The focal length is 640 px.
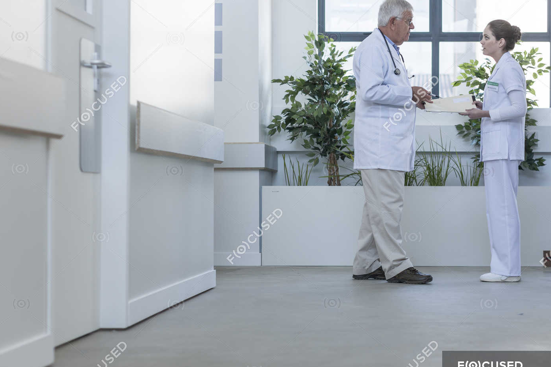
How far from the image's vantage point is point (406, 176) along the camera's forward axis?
4587 mm

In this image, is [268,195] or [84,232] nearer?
[84,232]

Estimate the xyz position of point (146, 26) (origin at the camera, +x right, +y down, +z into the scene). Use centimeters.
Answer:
(-51, -62, 253)

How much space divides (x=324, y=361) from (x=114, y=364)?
1.95 feet

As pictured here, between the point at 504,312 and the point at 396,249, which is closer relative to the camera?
the point at 504,312

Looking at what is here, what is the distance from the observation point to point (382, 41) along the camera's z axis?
11.4ft

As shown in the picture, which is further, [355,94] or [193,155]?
[355,94]

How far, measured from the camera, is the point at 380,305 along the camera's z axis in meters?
2.73

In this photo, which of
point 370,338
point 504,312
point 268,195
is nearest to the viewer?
point 370,338

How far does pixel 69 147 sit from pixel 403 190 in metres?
1.98

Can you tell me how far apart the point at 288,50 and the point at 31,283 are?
3.71 meters

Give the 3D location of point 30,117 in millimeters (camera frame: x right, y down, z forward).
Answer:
(-662, -180, 1735)

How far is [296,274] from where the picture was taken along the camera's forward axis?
396cm

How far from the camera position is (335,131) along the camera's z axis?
466 cm

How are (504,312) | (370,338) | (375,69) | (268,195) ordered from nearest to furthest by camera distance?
(370,338) → (504,312) → (375,69) → (268,195)

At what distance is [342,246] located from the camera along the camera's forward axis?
176 inches

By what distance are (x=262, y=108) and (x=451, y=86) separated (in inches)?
63.6

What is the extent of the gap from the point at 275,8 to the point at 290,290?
2.76 metres

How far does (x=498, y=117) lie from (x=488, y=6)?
85.5 inches

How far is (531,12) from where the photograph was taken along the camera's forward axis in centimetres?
523

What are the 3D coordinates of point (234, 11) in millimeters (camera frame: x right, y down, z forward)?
(-300, -1258, 4631)

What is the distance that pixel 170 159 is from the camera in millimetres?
2808

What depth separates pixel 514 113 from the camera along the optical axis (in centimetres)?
343
